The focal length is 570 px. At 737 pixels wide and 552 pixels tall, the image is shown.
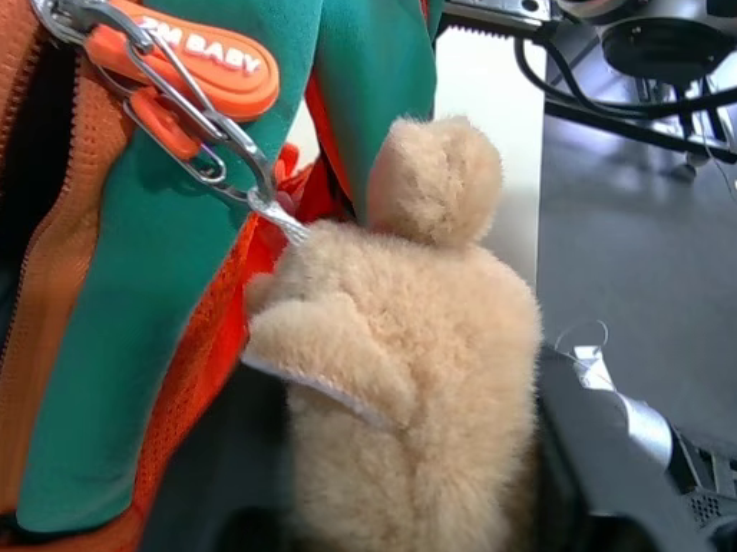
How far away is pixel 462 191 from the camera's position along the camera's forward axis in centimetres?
7.0

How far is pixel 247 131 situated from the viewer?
9.6cm

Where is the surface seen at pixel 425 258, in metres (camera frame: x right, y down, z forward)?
(0.007, -0.002, 0.069)

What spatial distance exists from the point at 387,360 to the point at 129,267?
0.056 metres

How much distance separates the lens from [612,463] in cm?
6.1

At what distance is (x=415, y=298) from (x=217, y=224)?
0.048 m

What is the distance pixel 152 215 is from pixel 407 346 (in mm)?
54

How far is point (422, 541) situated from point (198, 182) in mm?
67

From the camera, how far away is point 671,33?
29.0 cm

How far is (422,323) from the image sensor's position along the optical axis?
64mm

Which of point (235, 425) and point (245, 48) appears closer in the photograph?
point (235, 425)

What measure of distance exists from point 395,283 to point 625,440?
0.032 metres

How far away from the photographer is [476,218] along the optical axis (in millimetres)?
72

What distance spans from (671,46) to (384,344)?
30.6cm

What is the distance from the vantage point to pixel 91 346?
0.098 metres

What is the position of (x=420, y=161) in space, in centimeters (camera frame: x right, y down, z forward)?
(0.6, -1.4, 6.9)

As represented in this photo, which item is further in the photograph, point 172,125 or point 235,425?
point 172,125

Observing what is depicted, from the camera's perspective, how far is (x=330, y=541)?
0.193 ft

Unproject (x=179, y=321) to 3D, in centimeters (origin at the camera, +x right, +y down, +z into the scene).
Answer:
(-3.5, 0.8, 10.3)

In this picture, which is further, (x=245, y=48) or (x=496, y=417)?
(x=245, y=48)

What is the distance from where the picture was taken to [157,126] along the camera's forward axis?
0.284 feet
